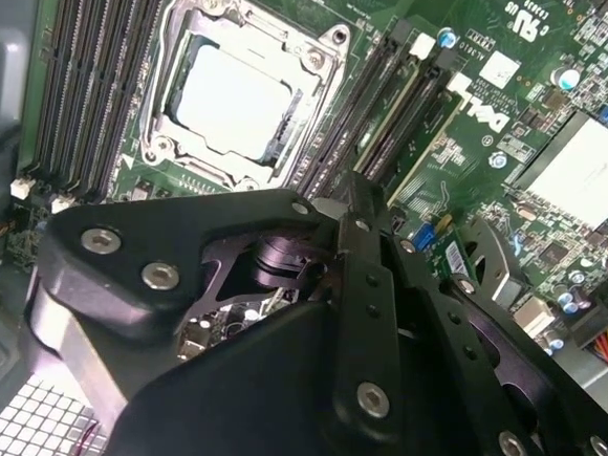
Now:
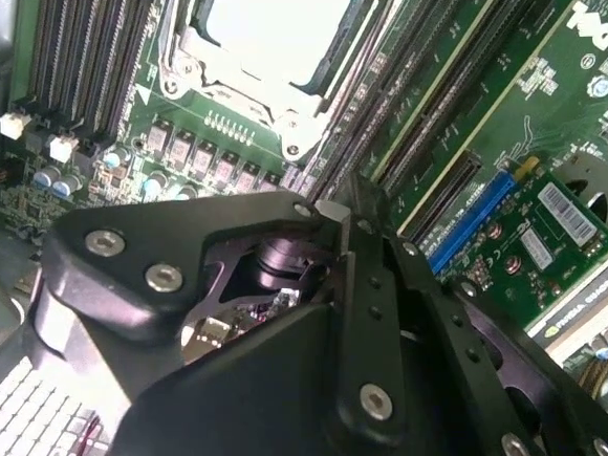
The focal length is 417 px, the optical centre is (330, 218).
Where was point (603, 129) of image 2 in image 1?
[505, 191]
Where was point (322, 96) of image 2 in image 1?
[272, 167]
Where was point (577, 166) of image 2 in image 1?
[473, 229]
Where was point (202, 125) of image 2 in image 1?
[177, 185]
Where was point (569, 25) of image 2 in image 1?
[469, 114]
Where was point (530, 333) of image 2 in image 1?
hidden
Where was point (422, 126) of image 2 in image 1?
hidden
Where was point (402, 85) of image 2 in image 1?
[338, 157]
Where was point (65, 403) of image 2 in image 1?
[64, 414]
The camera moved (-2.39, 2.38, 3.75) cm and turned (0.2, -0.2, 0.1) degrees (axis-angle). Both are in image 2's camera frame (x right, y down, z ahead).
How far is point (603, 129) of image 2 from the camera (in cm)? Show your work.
Match in image 1: (505, 191)
Lens distortion: small
With the camera's turn undone = (505, 191) rotated by (-0.2, 0.2, -0.1) degrees = (507, 192)
Shift in x = 507 - 603 = -96 px
Pixels from centre = 507 - 330 = 177 px
Depth = (focal length · move right - pixels from centre · move ahead) / shift = (417 · (-2.39) - 177 · 3.75) / (-96) = (-996.63 - 663.75) / (-96) = -1660.38 / (-96) = 17.3 cm
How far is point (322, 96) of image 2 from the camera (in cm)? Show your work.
Match in image 1: (272, 167)
Lens distortion: small
With the camera's turn undone = (272, 167) rotated by (-0.2, 0.2, -0.1) degrees = (273, 169)
Shift in y = 169 - 96 = 73 px
Pixels from centre = 169 - 218 = -49 px
Depth = (focal length · move down - pixels from centre · move ahead) / shift = (417 · 2.38 - (-49) · 3.75) / 73 = (992.46 - (-183.75)) / 73 = 1176.21 / 73 = 16.1 cm
